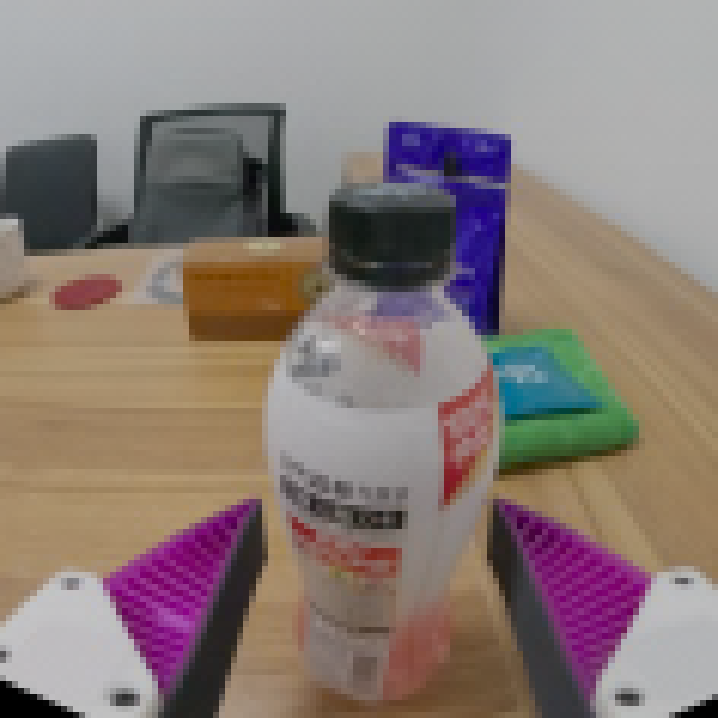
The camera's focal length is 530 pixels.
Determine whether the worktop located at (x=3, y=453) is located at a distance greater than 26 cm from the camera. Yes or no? Yes
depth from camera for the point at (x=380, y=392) 11.9 cm
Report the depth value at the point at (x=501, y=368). 39.7 cm
